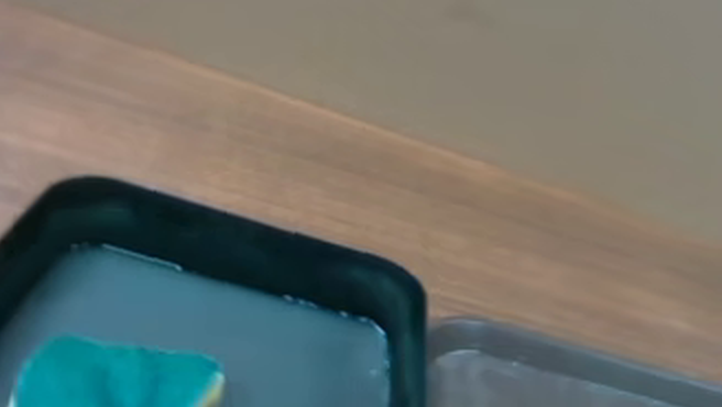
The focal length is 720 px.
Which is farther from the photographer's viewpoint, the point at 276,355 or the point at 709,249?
the point at 709,249

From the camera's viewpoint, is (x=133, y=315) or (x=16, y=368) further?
(x=133, y=315)

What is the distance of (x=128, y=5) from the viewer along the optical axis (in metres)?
0.606

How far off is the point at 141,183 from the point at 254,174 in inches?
3.01

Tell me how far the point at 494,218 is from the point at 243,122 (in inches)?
8.09

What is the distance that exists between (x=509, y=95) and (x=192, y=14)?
0.893 feet

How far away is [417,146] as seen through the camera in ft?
2.016

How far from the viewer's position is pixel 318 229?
0.459 metres

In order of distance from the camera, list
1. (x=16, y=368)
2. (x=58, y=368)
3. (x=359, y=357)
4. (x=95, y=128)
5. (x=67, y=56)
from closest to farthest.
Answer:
(x=58, y=368) → (x=16, y=368) → (x=359, y=357) → (x=95, y=128) → (x=67, y=56)

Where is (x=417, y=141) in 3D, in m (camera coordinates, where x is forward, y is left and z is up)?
(0.623, -0.050, 0.054)

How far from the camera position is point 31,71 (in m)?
0.527

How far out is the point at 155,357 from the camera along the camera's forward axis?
28.6cm

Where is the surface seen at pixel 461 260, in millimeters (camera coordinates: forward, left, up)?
(478, -68, -39)

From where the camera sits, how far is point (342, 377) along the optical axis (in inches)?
13.76

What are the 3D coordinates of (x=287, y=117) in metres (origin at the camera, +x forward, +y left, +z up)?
(0.584, 0.058, 0.069)

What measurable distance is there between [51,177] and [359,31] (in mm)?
275

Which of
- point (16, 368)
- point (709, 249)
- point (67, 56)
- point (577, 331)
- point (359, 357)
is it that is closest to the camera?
point (16, 368)

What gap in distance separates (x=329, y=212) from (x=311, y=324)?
12.2 centimetres

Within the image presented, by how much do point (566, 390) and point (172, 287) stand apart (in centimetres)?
21.9

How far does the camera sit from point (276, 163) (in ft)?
1.694

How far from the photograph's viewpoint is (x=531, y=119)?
0.616 m

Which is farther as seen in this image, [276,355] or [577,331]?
[577,331]

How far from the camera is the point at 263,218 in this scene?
1.488ft
